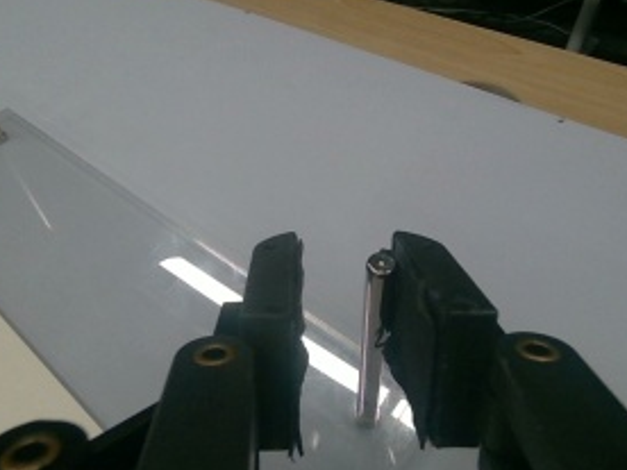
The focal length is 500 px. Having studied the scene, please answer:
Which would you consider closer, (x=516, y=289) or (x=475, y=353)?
(x=475, y=353)

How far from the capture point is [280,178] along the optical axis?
0.22m

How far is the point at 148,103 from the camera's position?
25.8 cm

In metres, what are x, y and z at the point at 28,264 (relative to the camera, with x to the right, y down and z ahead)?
(-0.110, 0.011, 0.187)

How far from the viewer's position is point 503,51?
32.1cm

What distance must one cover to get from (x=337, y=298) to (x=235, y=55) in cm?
18.0

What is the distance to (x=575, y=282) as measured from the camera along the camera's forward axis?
0.17 meters

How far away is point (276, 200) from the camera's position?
8.15 inches

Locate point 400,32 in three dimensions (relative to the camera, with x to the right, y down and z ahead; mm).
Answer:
(59, -138, 340)

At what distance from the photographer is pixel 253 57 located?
0.941ft

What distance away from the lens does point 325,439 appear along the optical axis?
14.0 centimetres

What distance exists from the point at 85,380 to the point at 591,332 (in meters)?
0.16

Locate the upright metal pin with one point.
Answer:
[373,337]

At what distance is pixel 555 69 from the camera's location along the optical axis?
0.998 ft

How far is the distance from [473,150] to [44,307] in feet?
0.62

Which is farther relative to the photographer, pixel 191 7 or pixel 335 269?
pixel 191 7

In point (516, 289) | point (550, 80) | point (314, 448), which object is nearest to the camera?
point (314, 448)

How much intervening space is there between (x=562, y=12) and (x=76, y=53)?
5.721ft
